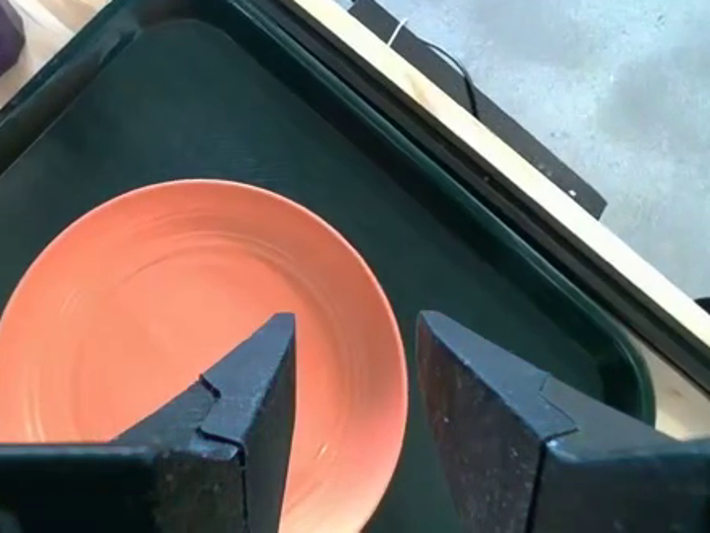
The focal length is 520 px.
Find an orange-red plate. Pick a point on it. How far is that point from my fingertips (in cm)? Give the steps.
Where the fingertips would meet: pixel (363, 333), depth ~ 10.9 cm
Orange-red plate: pixel (197, 331), depth ~ 34.1 cm
Forward = object depth - fingertip depth = 34.1 - 10.9 = 23.2 cm
Right of the fingertips ~ -8.6 cm
Down from the fingertips ~ 3.9 cm
Total distance = sqrt(forward**2 + right**2 + down**2) = sqrt(23.2**2 + (-8.6)**2 + 3.9**2) = 25.0 cm
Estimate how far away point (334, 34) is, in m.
0.350
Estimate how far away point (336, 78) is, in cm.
34.5
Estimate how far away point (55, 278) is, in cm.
32.4
